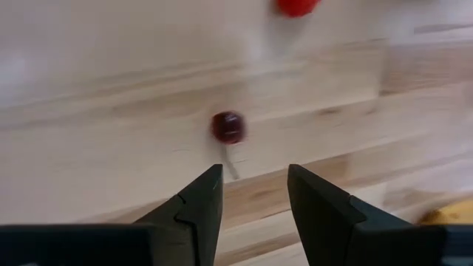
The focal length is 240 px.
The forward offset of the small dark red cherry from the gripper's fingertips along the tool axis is 0.04 m.
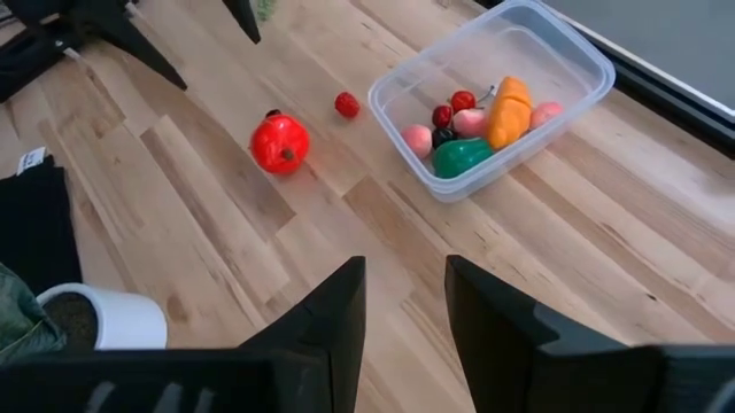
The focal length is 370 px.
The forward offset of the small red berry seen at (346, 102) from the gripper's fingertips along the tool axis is 0.32 m.
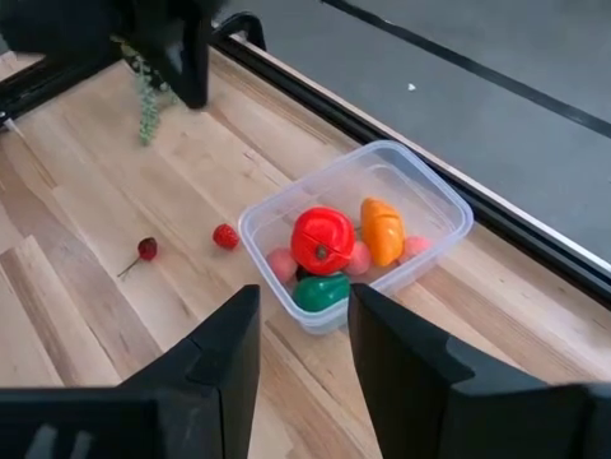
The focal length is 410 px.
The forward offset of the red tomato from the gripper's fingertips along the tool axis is 0.23 m.
